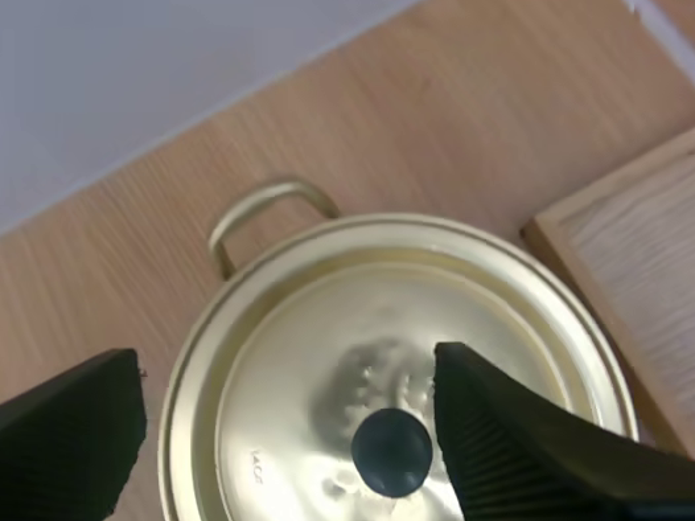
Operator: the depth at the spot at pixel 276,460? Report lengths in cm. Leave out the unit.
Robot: 19.2
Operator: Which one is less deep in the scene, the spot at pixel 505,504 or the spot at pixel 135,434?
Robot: spot at pixel 505,504
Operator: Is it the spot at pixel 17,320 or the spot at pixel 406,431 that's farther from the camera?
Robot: spot at pixel 17,320
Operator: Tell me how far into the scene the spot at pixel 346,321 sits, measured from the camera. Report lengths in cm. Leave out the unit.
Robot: 20.0
